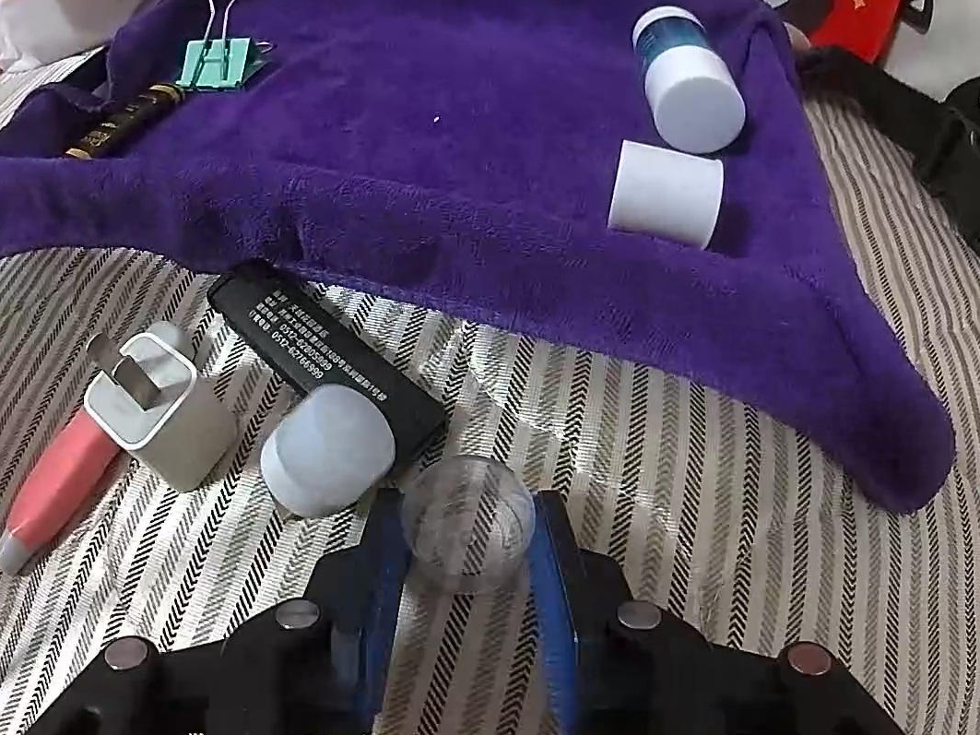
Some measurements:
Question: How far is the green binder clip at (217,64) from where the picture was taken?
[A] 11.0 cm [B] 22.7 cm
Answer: [B] 22.7 cm

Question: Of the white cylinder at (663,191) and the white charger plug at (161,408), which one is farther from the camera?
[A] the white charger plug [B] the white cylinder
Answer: [B] the white cylinder

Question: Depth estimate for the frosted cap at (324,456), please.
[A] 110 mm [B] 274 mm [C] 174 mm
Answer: [A] 110 mm

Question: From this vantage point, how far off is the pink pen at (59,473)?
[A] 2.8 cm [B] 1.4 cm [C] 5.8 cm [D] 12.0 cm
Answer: [D] 12.0 cm

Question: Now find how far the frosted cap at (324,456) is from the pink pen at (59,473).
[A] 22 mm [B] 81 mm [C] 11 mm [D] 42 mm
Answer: [B] 81 mm

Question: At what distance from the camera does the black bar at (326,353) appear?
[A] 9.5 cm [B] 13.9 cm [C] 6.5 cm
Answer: [B] 13.9 cm

